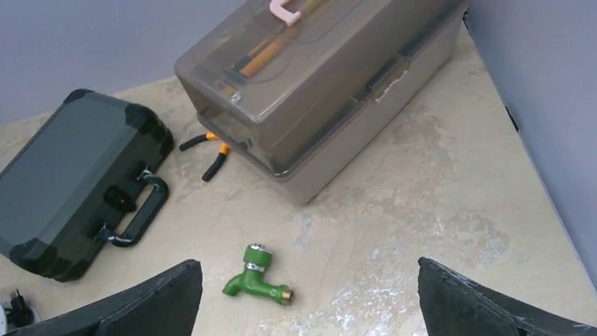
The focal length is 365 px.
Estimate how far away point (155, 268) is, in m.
0.59
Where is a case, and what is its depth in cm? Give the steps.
Location: (60, 185)
Opposite edges: (16, 264), (153, 112)
Size in the image = √((153 - 16)² + (264 - 112)²) = 205 px
Physical size ≈ 31.4 cm
Depth = focal length · physical size / size in the image = 365 · 31.4 / 205 = 55.9 cm
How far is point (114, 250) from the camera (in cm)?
62.6
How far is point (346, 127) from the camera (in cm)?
51.3
